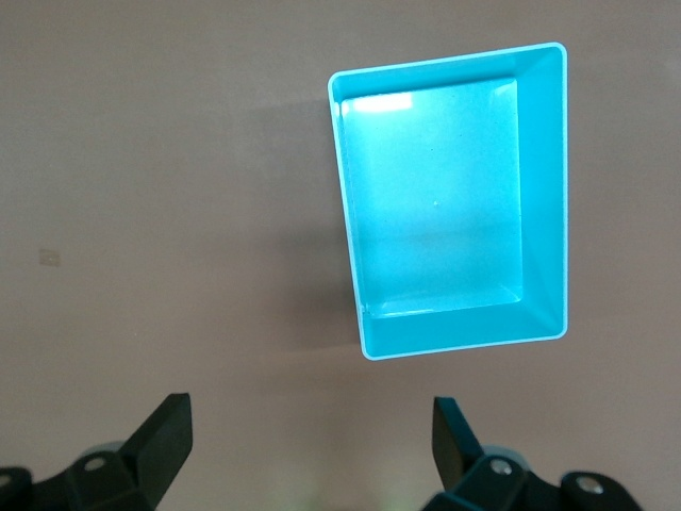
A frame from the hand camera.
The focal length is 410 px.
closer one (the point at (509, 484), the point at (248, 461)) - the point at (509, 484)
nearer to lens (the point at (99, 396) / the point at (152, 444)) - the point at (152, 444)
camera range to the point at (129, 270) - 566 millimetres
